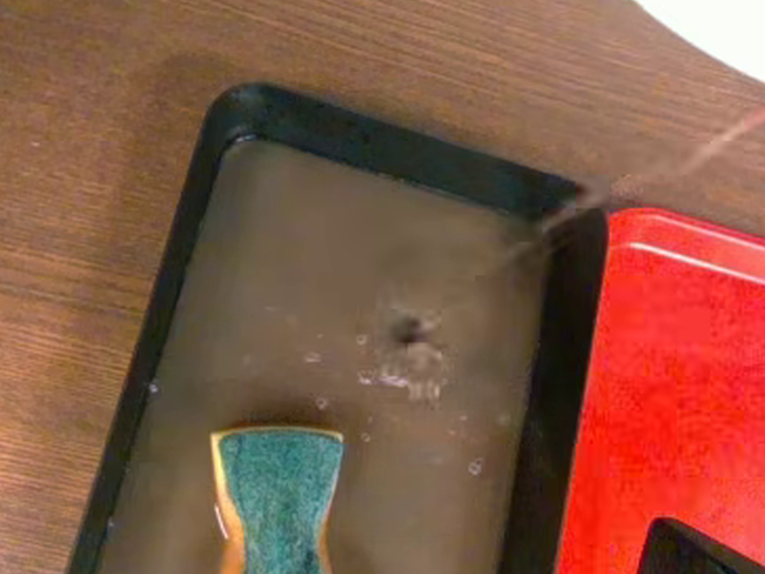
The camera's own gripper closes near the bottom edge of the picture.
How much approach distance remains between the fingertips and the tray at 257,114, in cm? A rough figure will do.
Around 26 centimetres

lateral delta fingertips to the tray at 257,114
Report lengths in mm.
Left 26 millimetres

